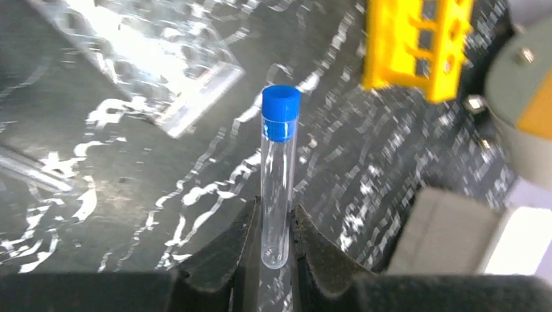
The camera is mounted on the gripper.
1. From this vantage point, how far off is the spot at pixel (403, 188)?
About 54.2 centimeters.
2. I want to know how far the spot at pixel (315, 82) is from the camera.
Roughly 36.4 centimeters from the viewpoint.
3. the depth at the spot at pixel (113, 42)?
Depth: 24.4 centimeters.
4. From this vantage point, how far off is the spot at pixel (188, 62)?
Maybe 28.0 centimeters.
